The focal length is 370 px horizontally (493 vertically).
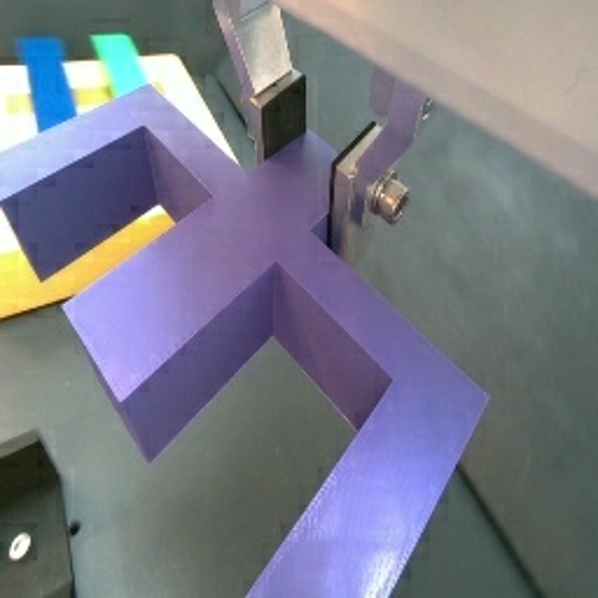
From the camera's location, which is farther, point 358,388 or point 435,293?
point 435,293

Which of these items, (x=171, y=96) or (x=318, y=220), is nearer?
(x=318, y=220)

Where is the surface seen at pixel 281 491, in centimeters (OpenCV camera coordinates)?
(-0.8, 10.7, 26.8)

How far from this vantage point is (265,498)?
263 millimetres

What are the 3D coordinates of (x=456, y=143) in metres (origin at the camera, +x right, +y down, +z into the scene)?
(0.157, -0.111, 0.345)

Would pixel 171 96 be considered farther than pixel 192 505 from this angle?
Yes

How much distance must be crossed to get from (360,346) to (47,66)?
0.41 meters

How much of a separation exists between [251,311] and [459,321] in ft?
0.84

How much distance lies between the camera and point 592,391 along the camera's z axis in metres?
0.26

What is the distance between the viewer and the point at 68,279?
30.6cm

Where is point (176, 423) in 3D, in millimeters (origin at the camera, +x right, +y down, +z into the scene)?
(-35, 29, 110)

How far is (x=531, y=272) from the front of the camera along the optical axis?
0.29m

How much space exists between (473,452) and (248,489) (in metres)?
0.18

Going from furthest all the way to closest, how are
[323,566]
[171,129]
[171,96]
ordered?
[171,96] > [171,129] > [323,566]

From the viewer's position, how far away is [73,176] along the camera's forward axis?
0.13 m

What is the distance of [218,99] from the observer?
1.795 feet

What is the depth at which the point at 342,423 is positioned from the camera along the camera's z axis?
0.31 m

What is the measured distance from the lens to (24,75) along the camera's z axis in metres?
0.39

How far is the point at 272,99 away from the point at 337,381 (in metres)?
0.08

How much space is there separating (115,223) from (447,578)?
0.897 ft

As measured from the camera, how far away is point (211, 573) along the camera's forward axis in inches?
9.17

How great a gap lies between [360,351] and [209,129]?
13.71 inches

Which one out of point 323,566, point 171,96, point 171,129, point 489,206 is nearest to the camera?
point 323,566
